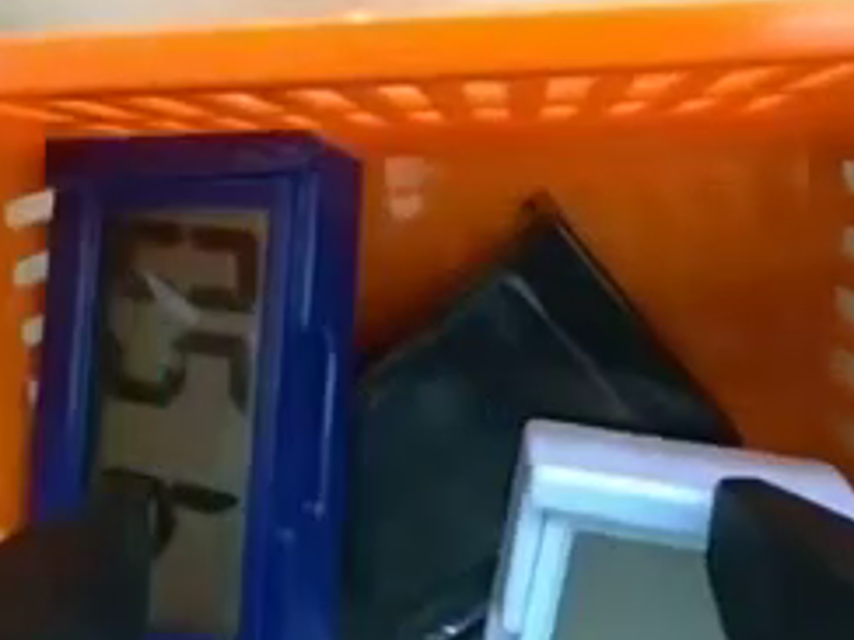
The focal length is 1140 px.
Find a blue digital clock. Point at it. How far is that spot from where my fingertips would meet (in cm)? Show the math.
Where the fingertips would meet: at (440, 520), depth ≈ 11.0 cm
Blue digital clock: at (204, 222), depth ≈ 12.6 cm
Ahead = object depth - fingertip depth = 12.6 - 11.0 = 1.6 cm
Right of the fingertips ≈ -2.5 cm
Down from the fingertips ≈ -3.0 cm
Distance = √(ahead² + right² + down²) = √(1.6² + (-2.5)² + (-3.0)²) = 4.2 cm
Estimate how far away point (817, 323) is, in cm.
13.9
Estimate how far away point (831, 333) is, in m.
0.14
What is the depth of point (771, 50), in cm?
8.0
